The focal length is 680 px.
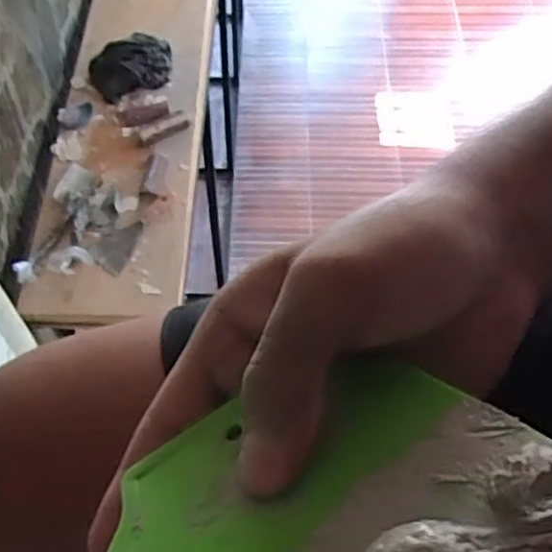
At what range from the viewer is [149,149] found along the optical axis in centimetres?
143.4

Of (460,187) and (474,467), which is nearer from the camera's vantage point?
(474,467)

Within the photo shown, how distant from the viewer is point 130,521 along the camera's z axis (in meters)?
0.19

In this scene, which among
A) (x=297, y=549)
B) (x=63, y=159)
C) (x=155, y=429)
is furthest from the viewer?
(x=63, y=159)

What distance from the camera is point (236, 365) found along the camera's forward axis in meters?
0.21

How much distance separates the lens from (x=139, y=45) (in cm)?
149.8

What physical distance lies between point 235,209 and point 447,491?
2766 millimetres

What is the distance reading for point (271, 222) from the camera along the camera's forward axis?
115.32 inches

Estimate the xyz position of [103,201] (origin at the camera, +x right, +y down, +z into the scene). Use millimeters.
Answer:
(-345, -149, 1329)

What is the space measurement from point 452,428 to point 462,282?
43 millimetres

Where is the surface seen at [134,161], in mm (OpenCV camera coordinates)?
(-301, -244, 1421)

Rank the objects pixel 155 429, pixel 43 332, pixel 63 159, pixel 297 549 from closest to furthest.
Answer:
pixel 297 549, pixel 155 429, pixel 43 332, pixel 63 159

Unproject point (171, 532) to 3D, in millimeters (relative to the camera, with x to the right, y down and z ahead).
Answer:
(-28, 67, 182)

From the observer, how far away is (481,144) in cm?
23.8

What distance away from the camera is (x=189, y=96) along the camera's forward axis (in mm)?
1488

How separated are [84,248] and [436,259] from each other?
116.6cm

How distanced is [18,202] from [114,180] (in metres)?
0.20

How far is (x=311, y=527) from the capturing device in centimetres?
16.8

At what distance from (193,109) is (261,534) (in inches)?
54.21

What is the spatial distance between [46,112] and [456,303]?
4.557 ft

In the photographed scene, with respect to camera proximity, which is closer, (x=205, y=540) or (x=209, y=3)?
(x=205, y=540)

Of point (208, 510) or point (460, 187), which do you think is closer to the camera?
point (208, 510)

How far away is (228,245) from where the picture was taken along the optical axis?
9.281ft
